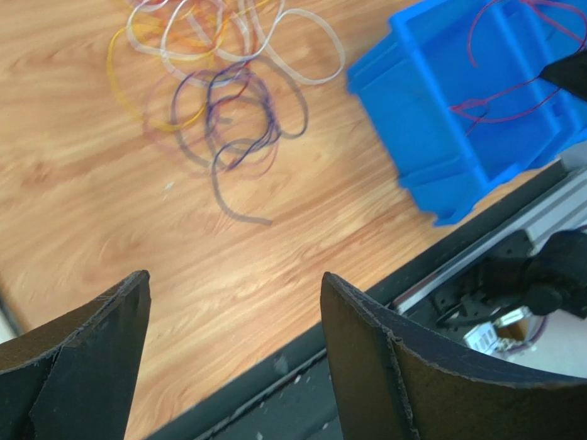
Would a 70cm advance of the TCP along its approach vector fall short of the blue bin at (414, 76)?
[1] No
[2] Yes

[1]

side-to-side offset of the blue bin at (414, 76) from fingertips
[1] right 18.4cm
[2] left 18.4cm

[1]

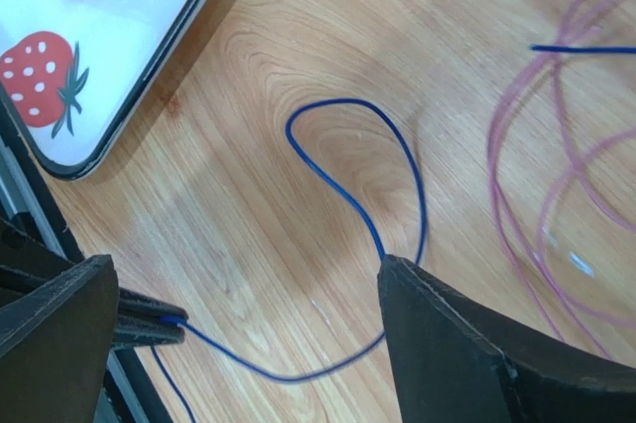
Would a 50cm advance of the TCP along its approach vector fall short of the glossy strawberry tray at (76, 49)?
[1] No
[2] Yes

[1]

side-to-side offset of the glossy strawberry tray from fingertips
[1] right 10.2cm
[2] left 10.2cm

[2]

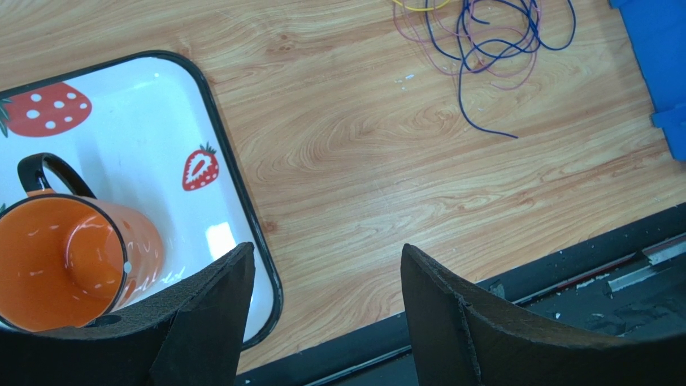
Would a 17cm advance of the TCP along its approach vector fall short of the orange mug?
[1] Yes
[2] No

[2]

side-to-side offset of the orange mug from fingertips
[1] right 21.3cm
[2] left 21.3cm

[2]

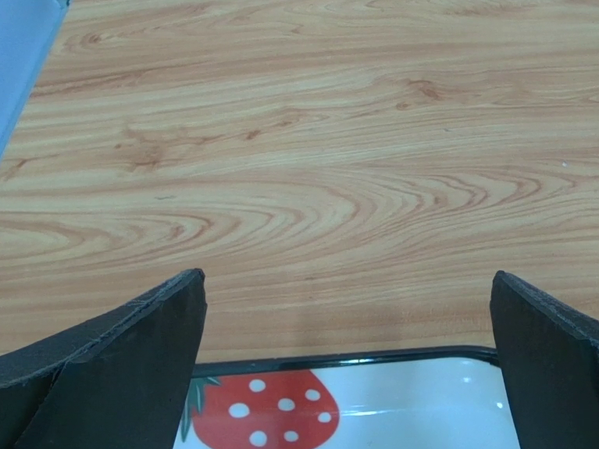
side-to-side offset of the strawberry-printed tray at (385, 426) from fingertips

Right 1.6cm.

